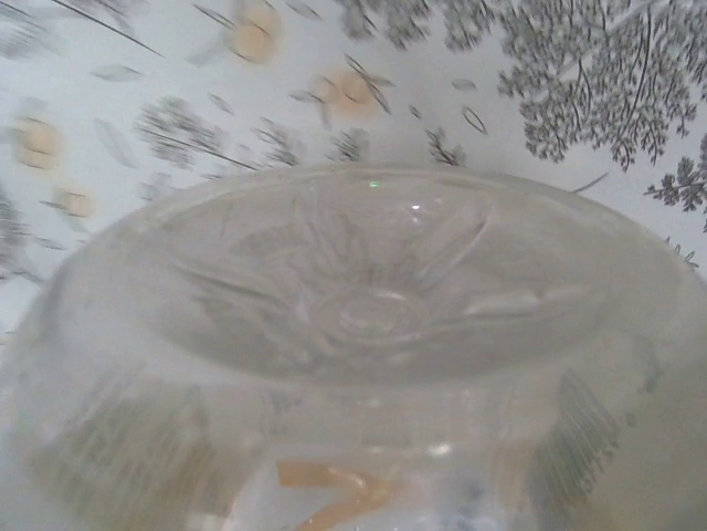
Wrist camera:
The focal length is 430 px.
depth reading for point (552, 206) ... 12.5 cm
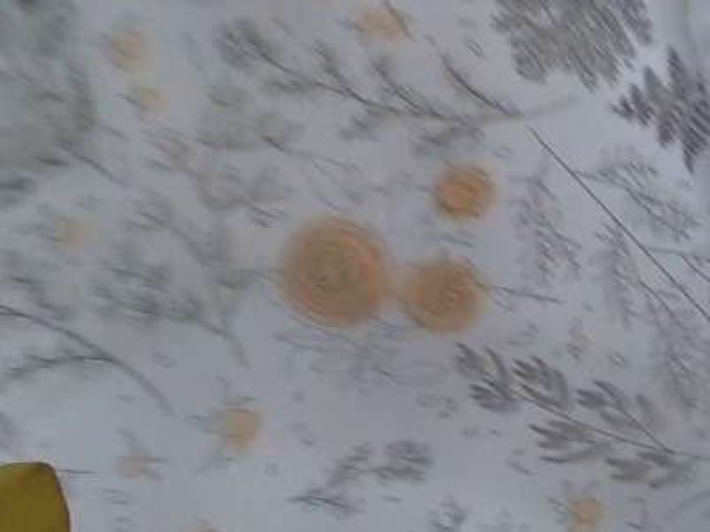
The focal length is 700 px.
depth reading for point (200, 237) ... 25.3 cm
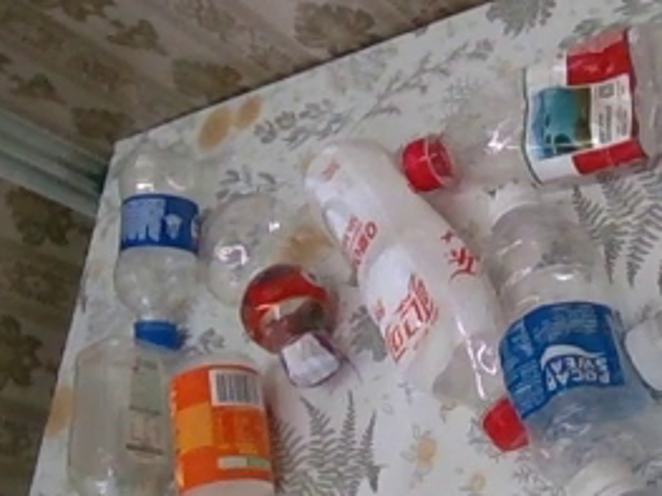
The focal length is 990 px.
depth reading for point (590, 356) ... 43.4 cm
